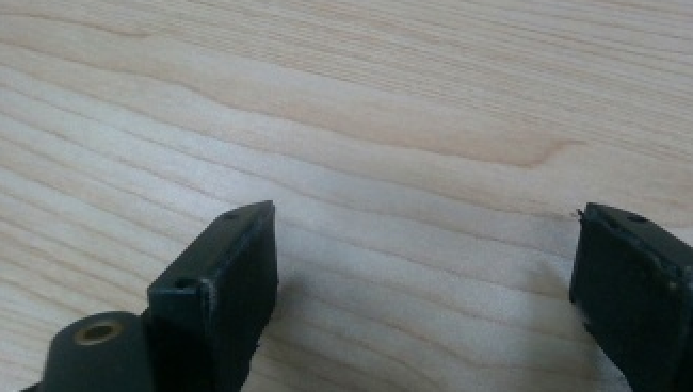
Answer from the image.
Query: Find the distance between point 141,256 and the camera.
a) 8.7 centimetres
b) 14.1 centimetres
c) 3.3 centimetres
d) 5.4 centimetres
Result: b)
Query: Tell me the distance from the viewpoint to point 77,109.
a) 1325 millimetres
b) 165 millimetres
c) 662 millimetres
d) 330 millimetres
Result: b)
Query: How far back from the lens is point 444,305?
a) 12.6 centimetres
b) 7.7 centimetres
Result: a)
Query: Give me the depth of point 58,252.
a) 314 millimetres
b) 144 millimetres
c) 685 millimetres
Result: b)
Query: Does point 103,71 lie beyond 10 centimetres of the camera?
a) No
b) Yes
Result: b)
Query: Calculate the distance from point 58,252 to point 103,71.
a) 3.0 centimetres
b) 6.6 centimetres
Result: b)
